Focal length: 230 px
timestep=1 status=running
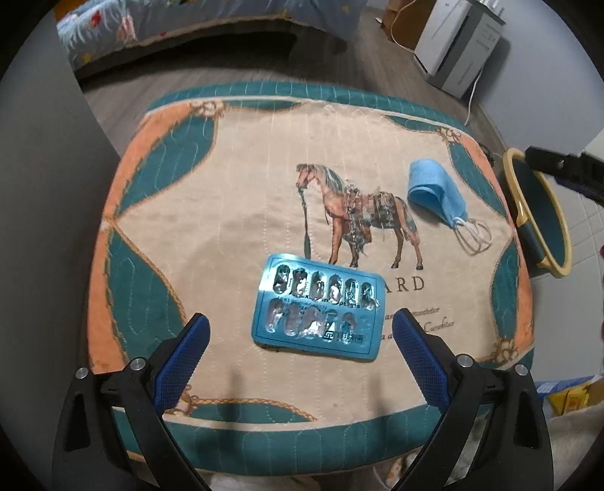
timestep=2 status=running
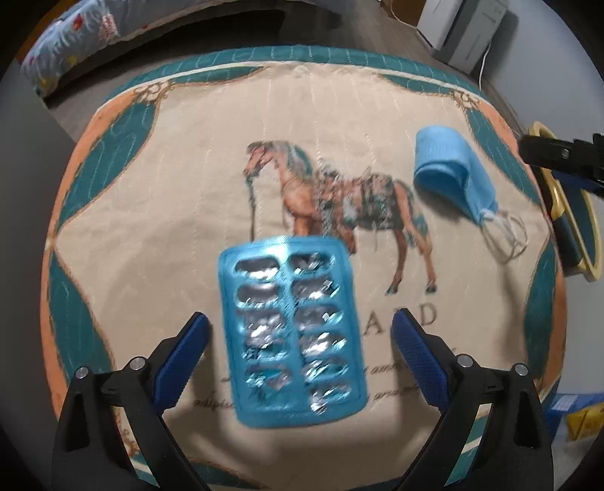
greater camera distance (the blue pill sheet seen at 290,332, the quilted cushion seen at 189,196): the quilted cushion
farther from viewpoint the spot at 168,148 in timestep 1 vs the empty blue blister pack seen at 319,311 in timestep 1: the spot at 168,148 in timestep 1
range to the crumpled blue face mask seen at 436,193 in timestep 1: 19 cm
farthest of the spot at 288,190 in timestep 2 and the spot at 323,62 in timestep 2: the spot at 323,62 in timestep 2
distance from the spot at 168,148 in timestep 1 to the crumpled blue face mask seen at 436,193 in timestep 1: 28 cm
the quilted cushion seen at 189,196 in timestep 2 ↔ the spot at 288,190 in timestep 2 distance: 6 cm
